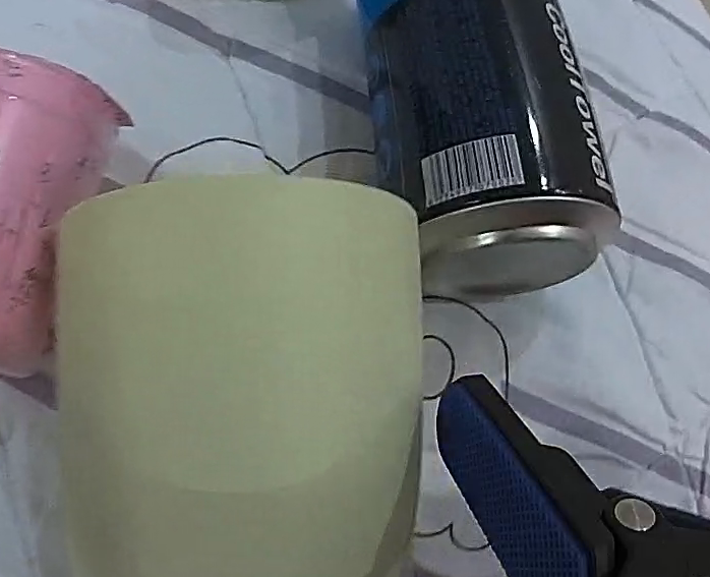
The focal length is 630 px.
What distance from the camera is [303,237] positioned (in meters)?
0.101

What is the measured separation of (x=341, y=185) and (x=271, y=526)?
5.8 cm

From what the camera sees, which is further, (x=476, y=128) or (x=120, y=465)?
(x=476, y=128)

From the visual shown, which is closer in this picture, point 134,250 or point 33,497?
point 134,250

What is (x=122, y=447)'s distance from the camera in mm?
99

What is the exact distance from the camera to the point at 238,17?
201 mm

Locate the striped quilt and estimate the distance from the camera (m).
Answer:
[647,367], 0.196 m

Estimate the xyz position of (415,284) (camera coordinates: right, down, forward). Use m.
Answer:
(0.012, -0.001, 0.125)

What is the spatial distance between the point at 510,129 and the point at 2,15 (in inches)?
6.81

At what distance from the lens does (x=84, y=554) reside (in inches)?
4.24

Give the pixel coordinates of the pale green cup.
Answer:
(240,428)

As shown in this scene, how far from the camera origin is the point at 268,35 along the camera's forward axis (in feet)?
0.660

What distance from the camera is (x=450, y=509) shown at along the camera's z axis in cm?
16.9

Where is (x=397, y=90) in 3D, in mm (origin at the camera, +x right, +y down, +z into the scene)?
(12, -50, 157)

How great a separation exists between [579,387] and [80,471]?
147mm

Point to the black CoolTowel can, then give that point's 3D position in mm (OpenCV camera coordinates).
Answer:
(484, 82), at (33, -47, 142)

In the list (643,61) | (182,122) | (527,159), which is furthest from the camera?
(643,61)

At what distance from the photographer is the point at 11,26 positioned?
0.585 feet

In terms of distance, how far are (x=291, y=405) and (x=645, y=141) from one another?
0.192 meters

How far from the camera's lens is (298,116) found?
0.635 ft
